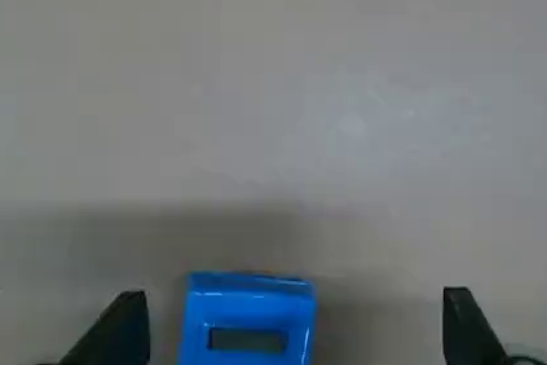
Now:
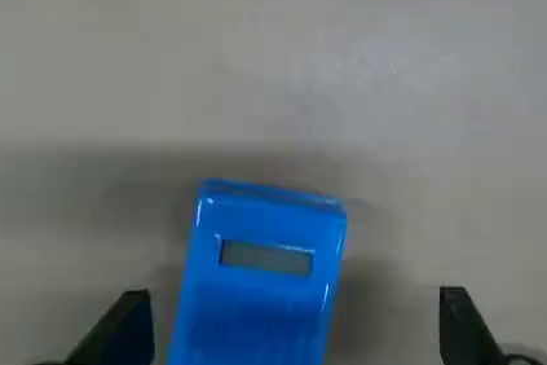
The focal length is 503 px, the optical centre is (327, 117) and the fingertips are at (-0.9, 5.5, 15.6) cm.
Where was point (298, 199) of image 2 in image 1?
[273, 286]
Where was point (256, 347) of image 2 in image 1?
out of view
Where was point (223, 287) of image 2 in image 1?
out of view
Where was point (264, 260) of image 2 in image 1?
[246, 340]
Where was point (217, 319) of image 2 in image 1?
out of view
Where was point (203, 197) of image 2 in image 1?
[192, 291]
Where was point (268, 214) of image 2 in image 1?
[247, 301]
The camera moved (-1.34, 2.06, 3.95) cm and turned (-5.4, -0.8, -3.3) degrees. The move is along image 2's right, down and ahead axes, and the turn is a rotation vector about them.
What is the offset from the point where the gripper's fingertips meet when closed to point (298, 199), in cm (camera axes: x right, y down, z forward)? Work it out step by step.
In image 1: (273, 286)
Lens distortion: small
Without the rotation = (273, 286) rotated by (5.4, 0.8, 3.3) degrees = (273, 231)
Disparity in y = 231 - 199 = 32 px
Pixels from centre = 231 - 117 = 114 px
Depth = (focal length × move down - pixels from centre × move ahead) / disparity = (503 × 2.06 - 114 × 3.95) / 32 = (1036.18 - 450.3) / 32 = 585.88 / 32 = 18.3 cm
Right of the camera = (x - centre x) × depth / focal length = (298 - 327) × 18.3 / 503 = -1.1 cm
Down from the camera = (y - centre y) × depth / focal length = (199 - 117) × 18.3 / 503 = 3.0 cm
From the fingertips = (right, down, depth) - fingertips = (-1.1, 3.0, 18.3) - (-0.9, 5.5, 15.6) = (-0.2, -2.5, 2.7) cm
Between the fingers? no
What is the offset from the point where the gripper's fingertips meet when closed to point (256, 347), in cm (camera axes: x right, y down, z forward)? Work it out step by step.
In image 1: out of view, so can't triangulate
Depth ≈ 16.7 cm
Right of the camera = (x - centre x) × depth / focal length = (256 - 327) × 16.7 / 503 = -2.4 cm
Down from the camera = (y - centre y) × depth / focal length = (347 - 117) × 16.7 / 503 = 7.6 cm
From the fingertips = (right, down, depth) - fingertips = (-2.4, 7.6, 16.7) - (-0.9, 5.5, 15.6) = (-1.5, 2.1, 1.1) cm
Between the fingers? no
